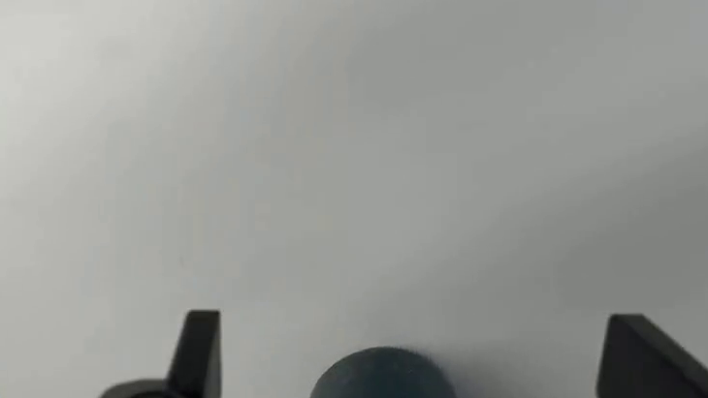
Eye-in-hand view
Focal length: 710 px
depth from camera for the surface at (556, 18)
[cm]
39 cm
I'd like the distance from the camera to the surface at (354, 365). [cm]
41 cm
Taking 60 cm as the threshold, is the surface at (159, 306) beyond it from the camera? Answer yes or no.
no
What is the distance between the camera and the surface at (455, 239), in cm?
41 cm
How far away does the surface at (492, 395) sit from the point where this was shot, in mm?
435 mm
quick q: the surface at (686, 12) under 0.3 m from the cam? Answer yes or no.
no
